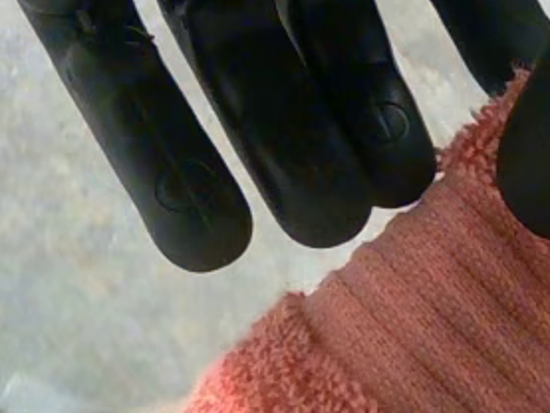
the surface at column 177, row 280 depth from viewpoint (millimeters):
676
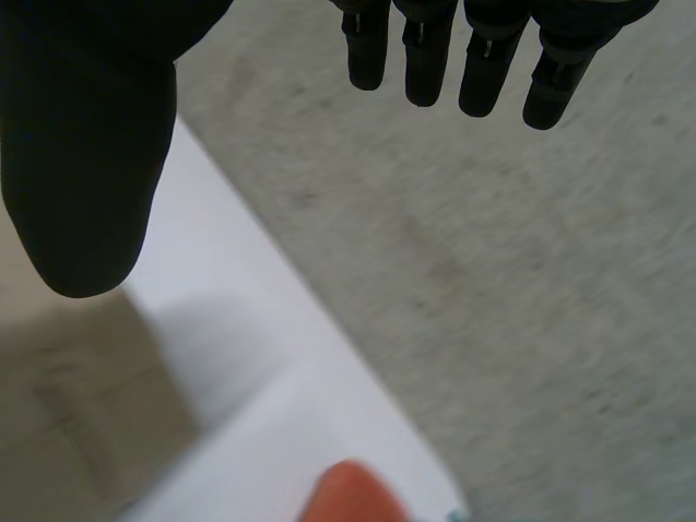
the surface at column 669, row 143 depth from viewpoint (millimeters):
471
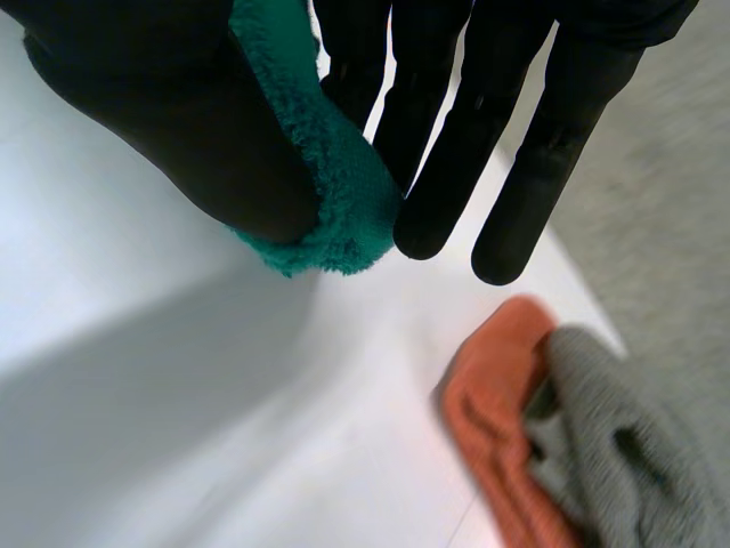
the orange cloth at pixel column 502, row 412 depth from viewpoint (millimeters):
315
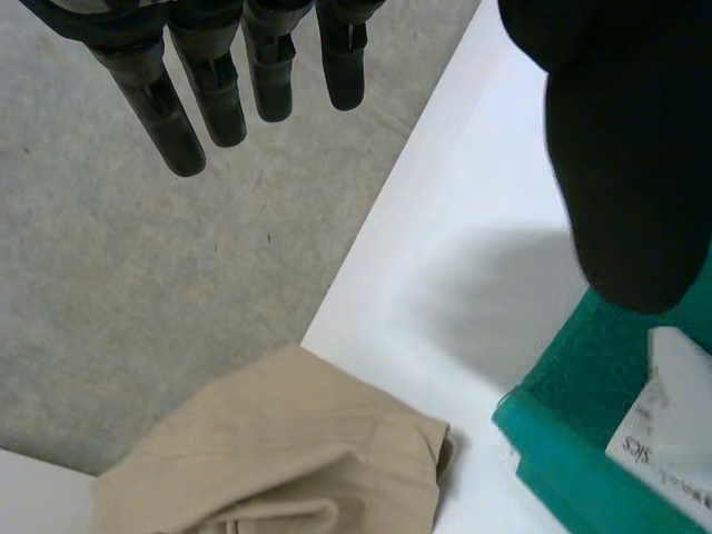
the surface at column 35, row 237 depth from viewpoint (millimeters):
486
